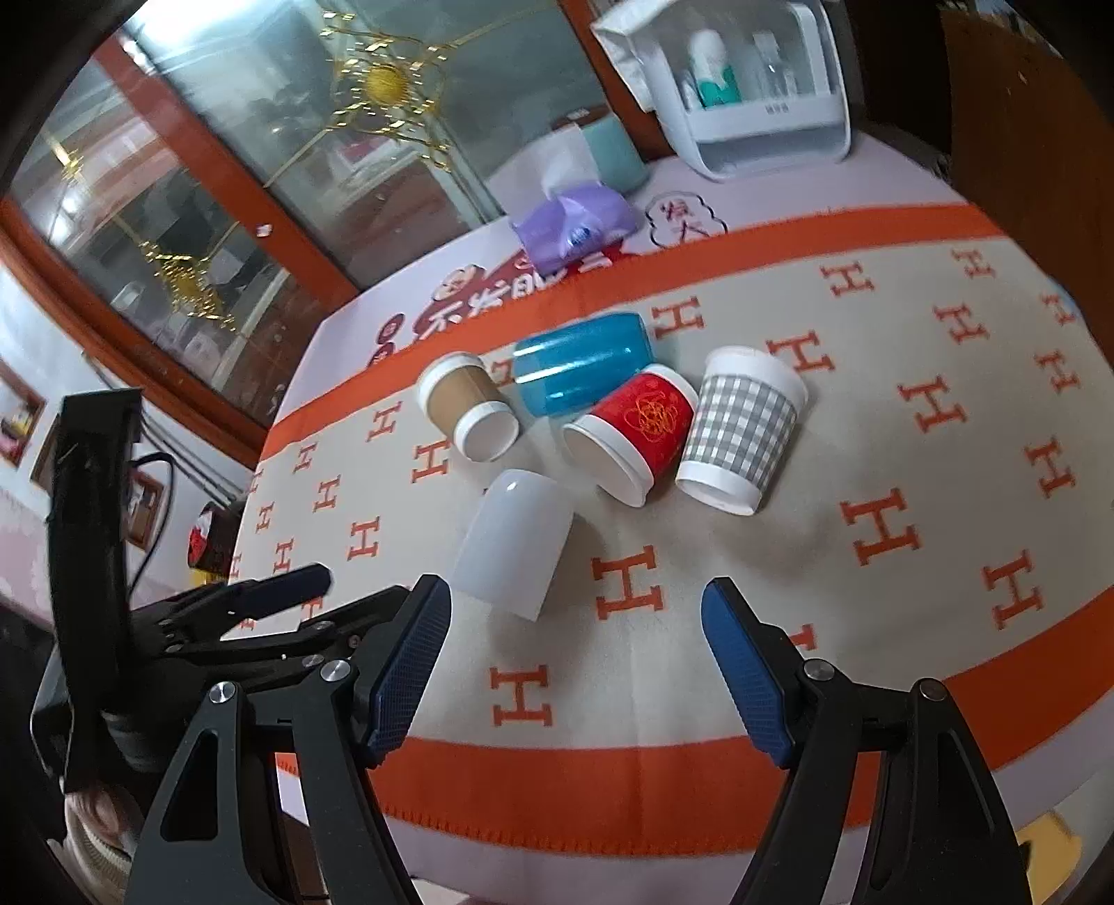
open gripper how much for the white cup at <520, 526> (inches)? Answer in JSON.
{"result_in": 2.5}

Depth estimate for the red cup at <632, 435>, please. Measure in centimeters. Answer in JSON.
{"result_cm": 26.7}

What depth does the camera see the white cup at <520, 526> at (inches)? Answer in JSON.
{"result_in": 11.1}

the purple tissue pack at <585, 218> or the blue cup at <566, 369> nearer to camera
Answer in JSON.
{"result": "blue cup"}

